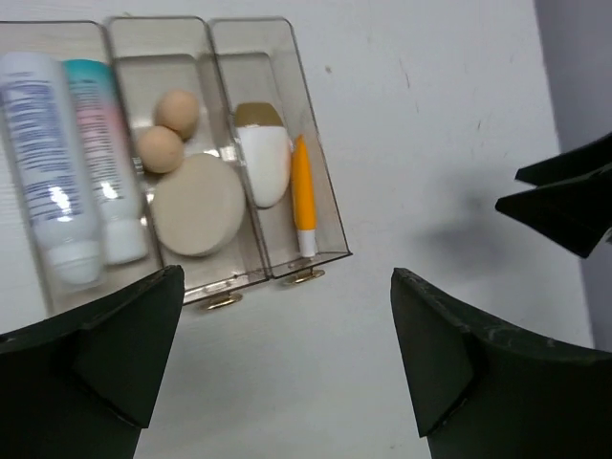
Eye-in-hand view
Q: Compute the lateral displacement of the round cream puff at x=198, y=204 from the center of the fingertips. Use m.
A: That's 0.080 meters to the left.
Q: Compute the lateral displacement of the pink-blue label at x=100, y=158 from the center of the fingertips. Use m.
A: That's 0.146 meters to the left.
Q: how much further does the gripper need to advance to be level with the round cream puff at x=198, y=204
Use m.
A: Something like 0.135 meters.
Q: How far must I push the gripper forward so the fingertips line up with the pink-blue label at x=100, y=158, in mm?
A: Estimated 141 millimeters.
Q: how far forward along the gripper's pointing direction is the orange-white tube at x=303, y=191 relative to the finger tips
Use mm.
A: About 175 millimeters along the axis.
